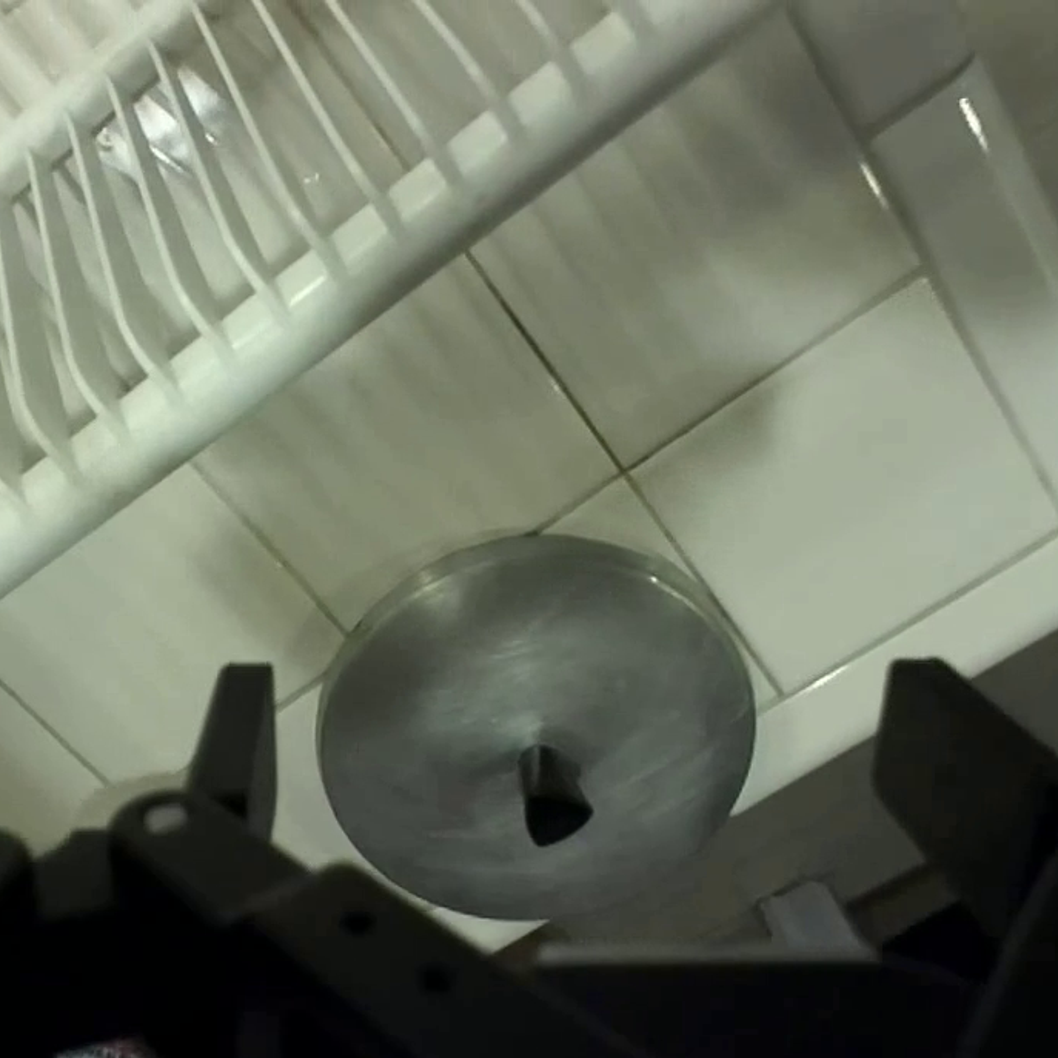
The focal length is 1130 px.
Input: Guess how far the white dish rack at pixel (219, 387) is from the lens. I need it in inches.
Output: 9.8 inches.
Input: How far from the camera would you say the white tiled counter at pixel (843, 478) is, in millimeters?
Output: 375 millimeters.
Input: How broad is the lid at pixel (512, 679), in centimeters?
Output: 15.0 centimeters.
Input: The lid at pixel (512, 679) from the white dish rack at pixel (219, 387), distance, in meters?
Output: 0.172 meters.
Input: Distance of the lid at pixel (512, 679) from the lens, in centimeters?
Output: 37.8 centimeters.
